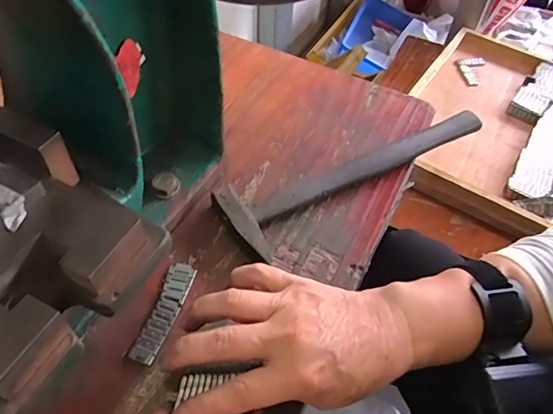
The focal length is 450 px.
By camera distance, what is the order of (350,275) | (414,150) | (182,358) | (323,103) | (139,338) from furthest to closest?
(323,103) > (414,150) > (350,275) > (139,338) > (182,358)

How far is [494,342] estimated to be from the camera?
0.966 feet

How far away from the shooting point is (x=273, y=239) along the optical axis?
365 millimetres

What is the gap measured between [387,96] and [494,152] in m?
0.310

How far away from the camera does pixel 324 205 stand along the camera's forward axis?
1.271 ft

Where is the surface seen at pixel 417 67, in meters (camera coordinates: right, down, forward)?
(0.288, -0.285, 0.920)

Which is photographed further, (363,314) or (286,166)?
(286,166)

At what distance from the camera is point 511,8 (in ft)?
4.950

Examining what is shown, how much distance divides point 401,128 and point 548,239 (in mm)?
181

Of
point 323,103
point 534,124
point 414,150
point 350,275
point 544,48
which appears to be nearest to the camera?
point 350,275

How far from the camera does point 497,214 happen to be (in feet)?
2.056

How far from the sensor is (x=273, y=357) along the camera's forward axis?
0.849ft

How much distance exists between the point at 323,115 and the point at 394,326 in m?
0.250

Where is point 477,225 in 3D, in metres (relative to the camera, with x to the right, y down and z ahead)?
(0.294, 0.028, 0.663)

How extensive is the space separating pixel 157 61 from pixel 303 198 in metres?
0.155

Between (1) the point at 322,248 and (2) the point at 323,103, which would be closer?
(1) the point at 322,248

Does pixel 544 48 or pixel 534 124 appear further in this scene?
pixel 544 48

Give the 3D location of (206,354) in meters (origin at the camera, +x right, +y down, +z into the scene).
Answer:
(-0.040, 0.084, 0.258)

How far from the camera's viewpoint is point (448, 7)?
65.00 inches

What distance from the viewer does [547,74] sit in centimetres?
81.2

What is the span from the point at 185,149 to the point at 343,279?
17.2 cm

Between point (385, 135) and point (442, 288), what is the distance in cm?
20.0

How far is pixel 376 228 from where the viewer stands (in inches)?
14.83
